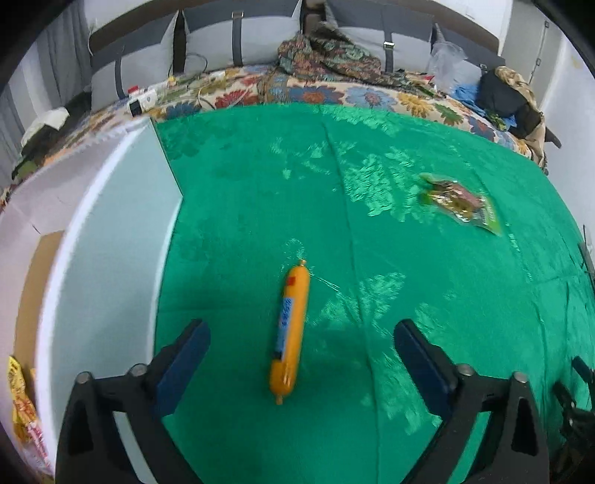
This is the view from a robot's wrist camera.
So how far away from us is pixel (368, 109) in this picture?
Around 13.3 in.
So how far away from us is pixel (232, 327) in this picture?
Around 6.1 in.
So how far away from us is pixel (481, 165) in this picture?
Around 11.1 in.
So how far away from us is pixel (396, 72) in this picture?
Around 26.5 in.
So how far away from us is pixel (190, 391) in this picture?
Around 5.0 in.
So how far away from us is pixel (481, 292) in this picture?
Around 6.7 in.
